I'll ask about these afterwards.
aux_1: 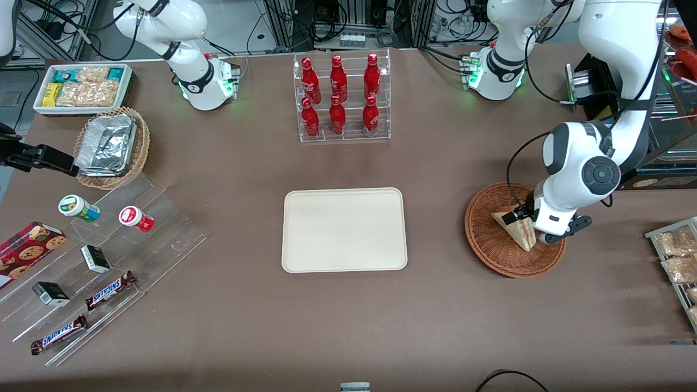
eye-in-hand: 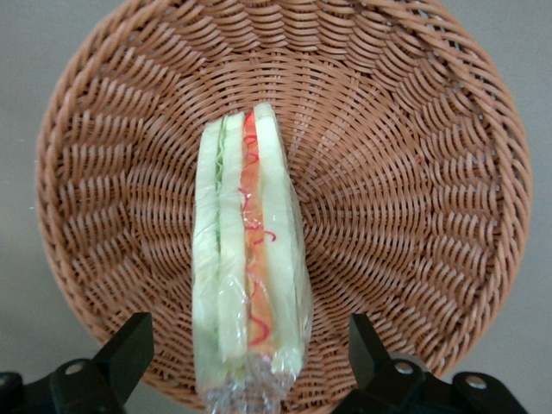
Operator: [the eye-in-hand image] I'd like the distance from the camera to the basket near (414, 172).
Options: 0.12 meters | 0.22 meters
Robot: 0.22 meters
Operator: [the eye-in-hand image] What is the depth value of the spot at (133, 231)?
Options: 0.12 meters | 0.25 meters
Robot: 0.25 meters
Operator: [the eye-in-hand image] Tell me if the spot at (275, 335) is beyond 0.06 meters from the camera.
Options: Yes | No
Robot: Yes
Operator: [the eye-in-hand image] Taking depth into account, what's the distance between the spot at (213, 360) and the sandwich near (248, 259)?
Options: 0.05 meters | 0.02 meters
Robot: 0.05 meters
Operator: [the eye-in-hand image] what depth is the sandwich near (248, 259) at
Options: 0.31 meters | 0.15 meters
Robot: 0.15 meters
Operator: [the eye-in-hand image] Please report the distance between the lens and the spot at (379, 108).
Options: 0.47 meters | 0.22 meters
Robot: 0.22 meters
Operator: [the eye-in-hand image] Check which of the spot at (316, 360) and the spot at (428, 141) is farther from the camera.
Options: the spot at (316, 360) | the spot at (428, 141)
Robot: the spot at (316, 360)
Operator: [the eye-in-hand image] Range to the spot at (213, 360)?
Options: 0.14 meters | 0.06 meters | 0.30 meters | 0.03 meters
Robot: 0.14 meters
